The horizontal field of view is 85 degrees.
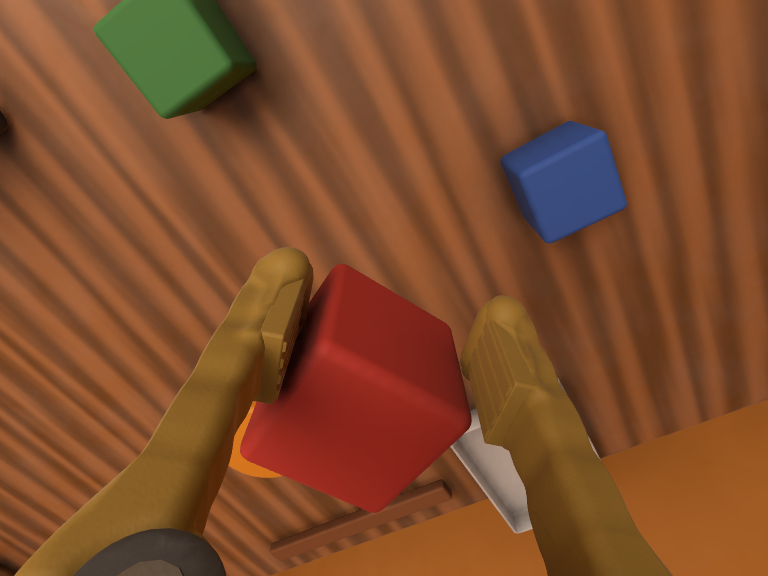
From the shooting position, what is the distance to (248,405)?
0.09 m

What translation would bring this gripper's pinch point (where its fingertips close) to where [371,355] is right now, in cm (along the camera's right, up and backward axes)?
(-0.5, -0.9, 2.6)

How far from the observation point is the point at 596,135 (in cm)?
22.6

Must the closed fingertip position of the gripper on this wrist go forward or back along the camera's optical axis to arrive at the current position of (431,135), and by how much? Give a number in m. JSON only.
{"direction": "forward", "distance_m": 0.137}

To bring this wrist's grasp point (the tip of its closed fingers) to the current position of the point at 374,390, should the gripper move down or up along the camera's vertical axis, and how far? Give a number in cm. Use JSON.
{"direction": "down", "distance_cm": 1.8}

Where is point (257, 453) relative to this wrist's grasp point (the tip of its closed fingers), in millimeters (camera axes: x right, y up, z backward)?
(-38, -38, 17)

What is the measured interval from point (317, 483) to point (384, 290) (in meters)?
0.06

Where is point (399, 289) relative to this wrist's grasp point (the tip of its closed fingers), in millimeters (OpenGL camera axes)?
(10, 7, -191)

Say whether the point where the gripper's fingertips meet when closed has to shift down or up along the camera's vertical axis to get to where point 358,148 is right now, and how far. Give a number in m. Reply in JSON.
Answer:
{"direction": "up", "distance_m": 0.100}

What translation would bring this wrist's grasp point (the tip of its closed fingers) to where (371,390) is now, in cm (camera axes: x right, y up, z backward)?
(-0.5, -1.8, 2.8)

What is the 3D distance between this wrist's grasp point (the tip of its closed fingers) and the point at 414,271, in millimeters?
186

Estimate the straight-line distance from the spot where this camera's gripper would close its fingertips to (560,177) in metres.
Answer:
0.15

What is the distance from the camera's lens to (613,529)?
73 mm

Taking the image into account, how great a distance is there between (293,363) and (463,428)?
4.9 centimetres

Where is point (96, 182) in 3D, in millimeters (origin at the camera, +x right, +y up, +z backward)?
(-196, 72, -289)

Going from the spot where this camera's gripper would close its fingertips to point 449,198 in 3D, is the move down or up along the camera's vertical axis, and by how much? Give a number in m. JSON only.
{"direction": "up", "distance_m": 0.070}

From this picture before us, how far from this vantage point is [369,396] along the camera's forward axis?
10.8 centimetres

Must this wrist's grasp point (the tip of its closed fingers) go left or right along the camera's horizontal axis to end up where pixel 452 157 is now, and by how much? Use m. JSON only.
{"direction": "right", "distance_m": 0.043}

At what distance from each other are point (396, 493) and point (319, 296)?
0.06 metres

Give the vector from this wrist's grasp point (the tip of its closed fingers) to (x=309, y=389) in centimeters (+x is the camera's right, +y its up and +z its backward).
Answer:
(-2.1, -1.7, 2.8)
